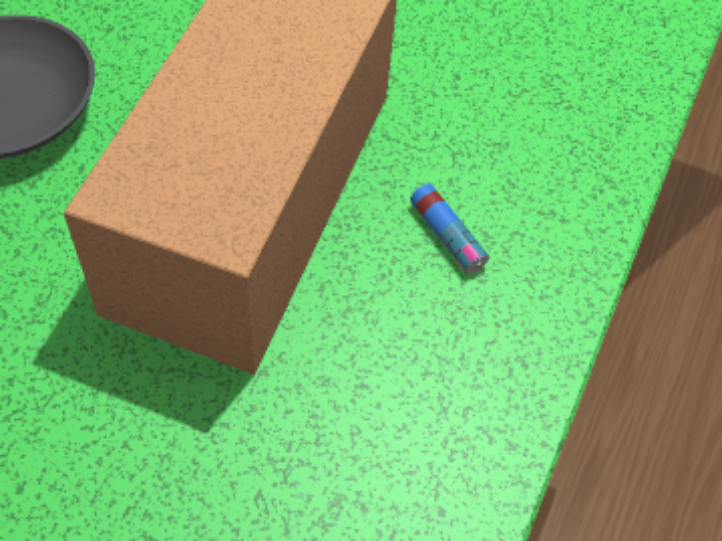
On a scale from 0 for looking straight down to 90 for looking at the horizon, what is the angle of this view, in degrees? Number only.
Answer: 32
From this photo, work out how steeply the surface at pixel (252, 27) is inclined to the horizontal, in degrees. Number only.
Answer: 0
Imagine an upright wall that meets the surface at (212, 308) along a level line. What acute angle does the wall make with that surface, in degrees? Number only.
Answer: 0
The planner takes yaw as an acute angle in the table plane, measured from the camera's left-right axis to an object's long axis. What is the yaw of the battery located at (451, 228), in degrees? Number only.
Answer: 58
